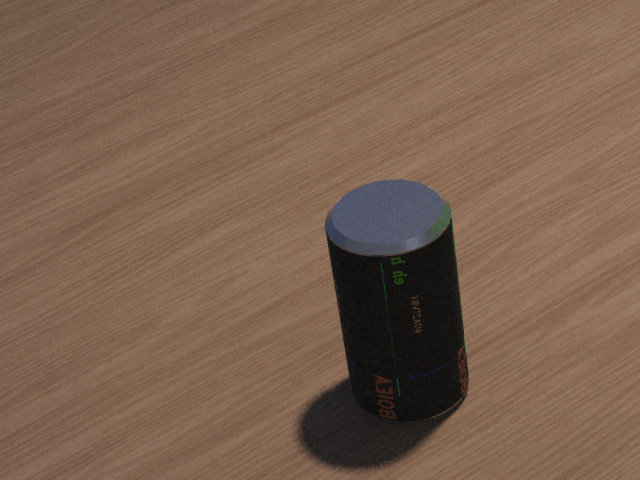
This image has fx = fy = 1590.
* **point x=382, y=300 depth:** 32.2 inches.
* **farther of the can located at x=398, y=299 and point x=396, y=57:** Point x=396, y=57.
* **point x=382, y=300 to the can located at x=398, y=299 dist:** 0.3 inches.
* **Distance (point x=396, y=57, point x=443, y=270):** 16.2 inches.
